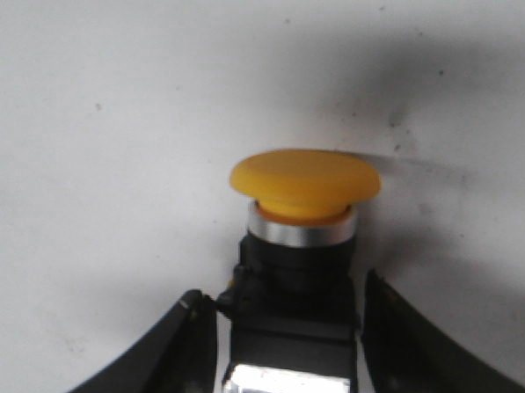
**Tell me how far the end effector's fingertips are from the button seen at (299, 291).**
0.6 in

